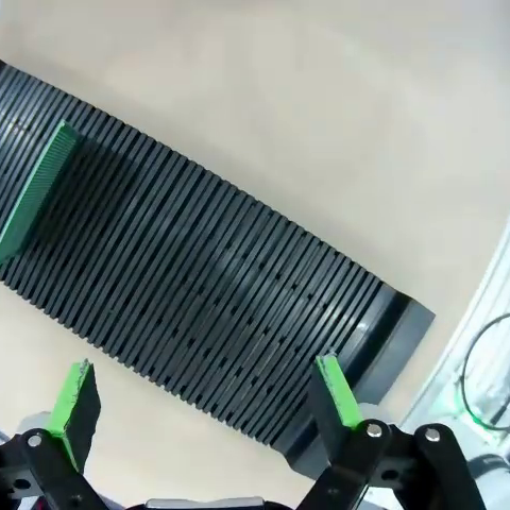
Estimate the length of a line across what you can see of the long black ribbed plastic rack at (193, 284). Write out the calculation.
Actual size ~ 17.6 cm
Edge pixels: (103, 349), (210, 172)
Apparent size = sqrt((210 - 103)**2 + (349 - 172)**2) = 207 px
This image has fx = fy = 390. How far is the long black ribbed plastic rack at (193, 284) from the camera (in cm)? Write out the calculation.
Depth = focal length * actual size / apparent size = 390 * 17.6 / 207 = 33.2 cm
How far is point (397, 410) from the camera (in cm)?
33.4
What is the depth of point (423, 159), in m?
0.32
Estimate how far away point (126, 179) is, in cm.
30.8
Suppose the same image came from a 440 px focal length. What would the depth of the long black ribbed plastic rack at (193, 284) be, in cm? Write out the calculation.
Depth = focal length * actual size / apparent size = 440 * 17.6 / 207 = 37.4 cm
